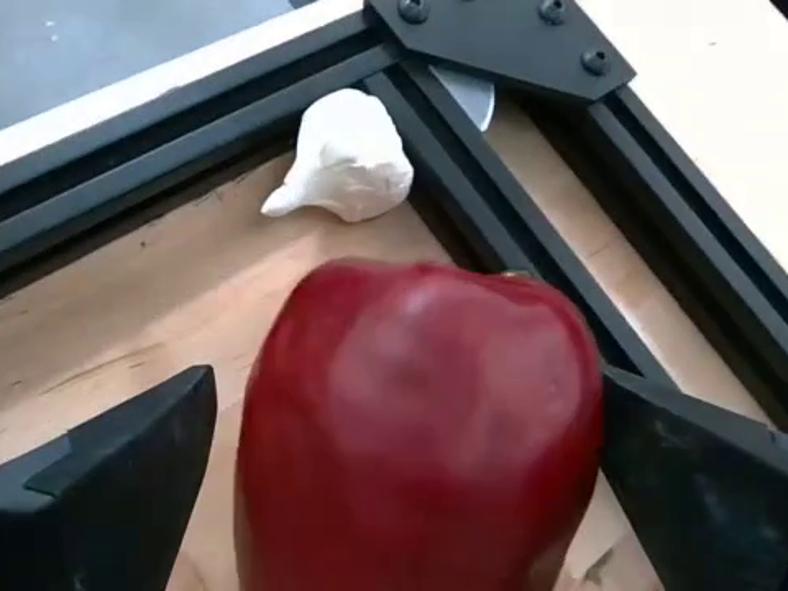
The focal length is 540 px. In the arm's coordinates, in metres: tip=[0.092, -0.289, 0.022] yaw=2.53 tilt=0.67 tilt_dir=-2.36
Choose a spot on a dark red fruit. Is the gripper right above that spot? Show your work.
Dark red fruit: pixel (417, 444)
Spot straight below the gripper: (414, 388)
Error right in the image ≈ -0.005 m
Error up in the image ≈ -0.012 m
Image right, in the arm's axes = (cos(yaw), sin(yaw)) = (cos(2.53), sin(2.53)) = (-0.819, 0.574)
Image up, in the arm's axes = (-sin(yaw), cos(yaw)) = (-0.574, -0.819)
Move = error right × image right + error up × image up = -0.005 × (-0.819, 0.574) + (-0.012) × (-0.574, -0.819) = (0.011, 0.007) m
New position = tip + move = (0.092, -0.289) + (0.011, 0.007) = (0.103, -0.282) m
Length of the move = √(0.011² + 0.007²) = 0.013 m
Lined up (within 0.02 m)? 0.013 < 0.02, so yes
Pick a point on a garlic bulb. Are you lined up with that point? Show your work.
Garlic bulb: pixel (342, 156)
Spot straight below the gripper: (414, 388)
Error right in the image ≈ -0.015 m
Error up in the image ≈ 0.059 m
Image right, in the arm's axes = (cos(yaw), sin(yaw)) = (cos(2.53), sin(2.53)) = (-0.819, 0.574)
Image up, in the arm's axes = (-sin(yaw), cos(yaw)) = (-0.574, -0.819)
Move = error right × image right + error up × image up = -0.015 × (-0.819, 0.574) + 0.059 × (-0.574, -0.819) = (-0.022, -0.057) m
New position = tip + move = (0.092, -0.289) + (-0.022, -0.057) = (0.070, -0.346) m
Length of the move = √((-0.022)² + (-0.057)²) = 0.061 m
Lined up (within 0.02 m)? 0.061 ≥ 0.02, so no
